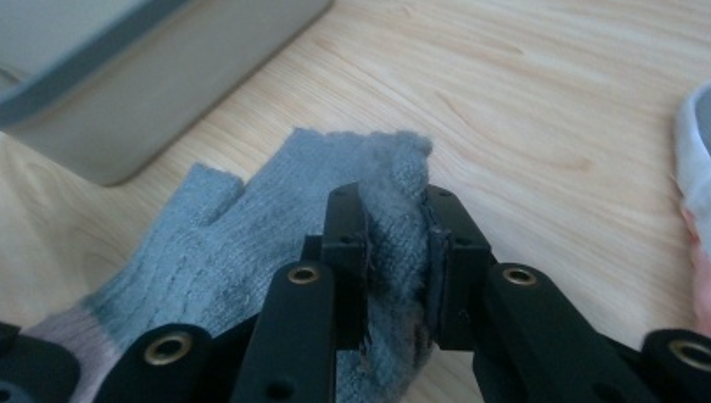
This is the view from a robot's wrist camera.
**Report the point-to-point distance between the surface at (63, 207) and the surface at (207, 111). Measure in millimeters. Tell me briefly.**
Approximately 122 millimeters.

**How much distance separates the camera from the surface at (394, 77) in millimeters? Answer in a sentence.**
That's 262 millimeters.

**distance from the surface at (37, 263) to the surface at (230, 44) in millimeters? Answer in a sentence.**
That's roughly 195 millimeters.

